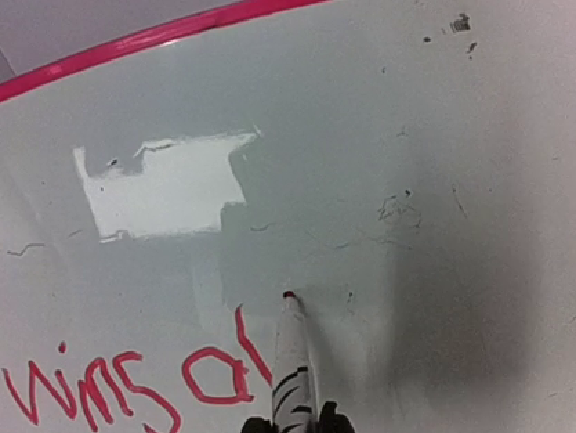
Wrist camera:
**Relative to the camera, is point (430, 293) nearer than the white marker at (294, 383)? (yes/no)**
no

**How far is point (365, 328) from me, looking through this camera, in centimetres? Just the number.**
14.6

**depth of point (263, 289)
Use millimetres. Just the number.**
144

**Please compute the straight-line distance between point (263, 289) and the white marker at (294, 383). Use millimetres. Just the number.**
44

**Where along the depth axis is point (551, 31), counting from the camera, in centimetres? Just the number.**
12.1

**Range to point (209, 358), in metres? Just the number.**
0.151

